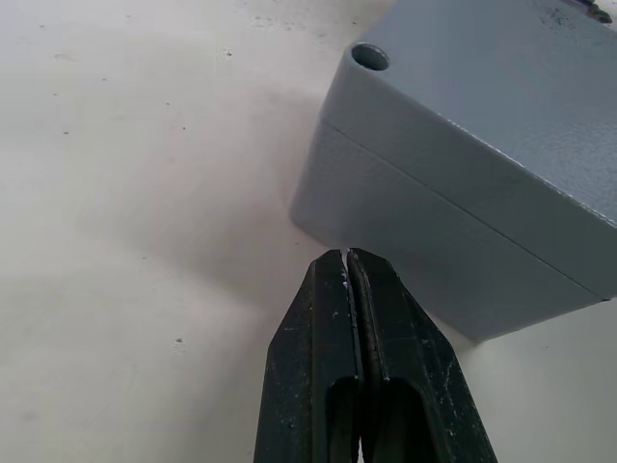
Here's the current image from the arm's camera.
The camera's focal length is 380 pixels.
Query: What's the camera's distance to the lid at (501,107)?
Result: Maybe 0.072 m.
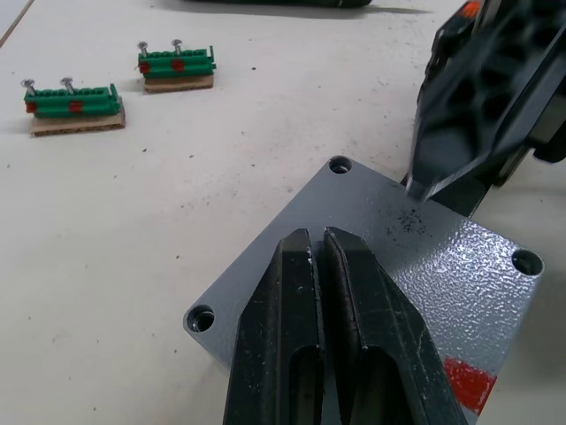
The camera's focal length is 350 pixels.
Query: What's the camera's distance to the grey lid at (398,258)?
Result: Maybe 0.103 m.
